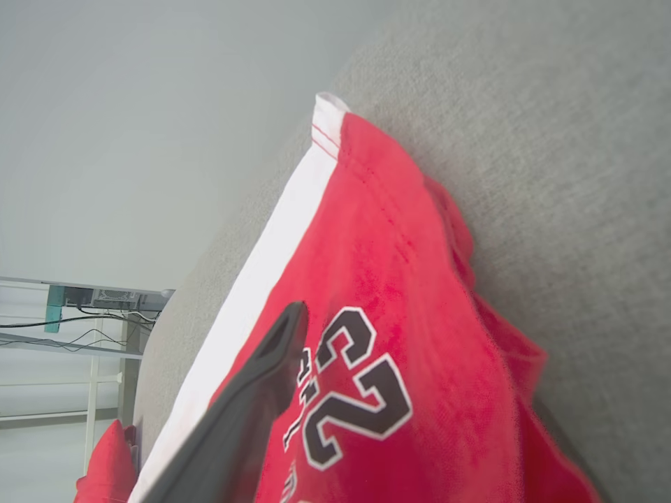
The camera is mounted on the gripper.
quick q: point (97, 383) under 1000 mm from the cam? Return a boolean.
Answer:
false
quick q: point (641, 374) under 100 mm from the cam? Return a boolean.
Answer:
true
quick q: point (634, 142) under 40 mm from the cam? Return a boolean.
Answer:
false
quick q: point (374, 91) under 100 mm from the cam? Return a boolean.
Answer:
false
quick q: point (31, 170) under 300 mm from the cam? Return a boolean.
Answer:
false
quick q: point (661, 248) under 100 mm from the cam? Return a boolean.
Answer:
true
